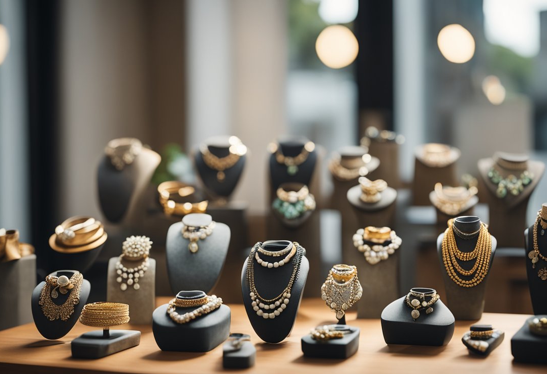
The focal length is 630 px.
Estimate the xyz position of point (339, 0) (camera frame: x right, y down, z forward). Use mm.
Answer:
(448, -1278, 4354)

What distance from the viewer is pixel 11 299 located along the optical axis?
2555 millimetres

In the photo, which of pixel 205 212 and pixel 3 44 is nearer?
pixel 205 212

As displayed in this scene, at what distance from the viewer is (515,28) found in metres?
3.93

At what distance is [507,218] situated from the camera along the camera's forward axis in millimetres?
2606

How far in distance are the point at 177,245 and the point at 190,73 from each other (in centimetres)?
216

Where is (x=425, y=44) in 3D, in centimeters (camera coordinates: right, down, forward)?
(99, -93, 414)

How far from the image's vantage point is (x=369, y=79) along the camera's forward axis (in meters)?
4.11

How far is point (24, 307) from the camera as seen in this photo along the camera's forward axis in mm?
2619

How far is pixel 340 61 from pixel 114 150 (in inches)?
69.0

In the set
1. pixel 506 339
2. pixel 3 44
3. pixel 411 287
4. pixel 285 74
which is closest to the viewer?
pixel 506 339

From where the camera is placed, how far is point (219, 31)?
14.7ft

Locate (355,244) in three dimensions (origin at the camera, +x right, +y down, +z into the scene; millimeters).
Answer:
(315, 222, 2427)

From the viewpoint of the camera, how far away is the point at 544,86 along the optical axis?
12.6 ft

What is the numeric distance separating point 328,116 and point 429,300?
2.50m

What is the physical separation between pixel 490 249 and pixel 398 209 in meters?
0.71

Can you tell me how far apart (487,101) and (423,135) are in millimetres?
439

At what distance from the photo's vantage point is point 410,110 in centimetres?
415

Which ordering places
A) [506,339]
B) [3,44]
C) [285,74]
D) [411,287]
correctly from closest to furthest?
[506,339] → [411,287] → [3,44] → [285,74]

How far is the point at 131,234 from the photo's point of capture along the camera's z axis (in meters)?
2.91

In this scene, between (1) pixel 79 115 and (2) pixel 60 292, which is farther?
(1) pixel 79 115

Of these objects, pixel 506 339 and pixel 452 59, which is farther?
pixel 452 59

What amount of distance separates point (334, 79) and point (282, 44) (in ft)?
1.46
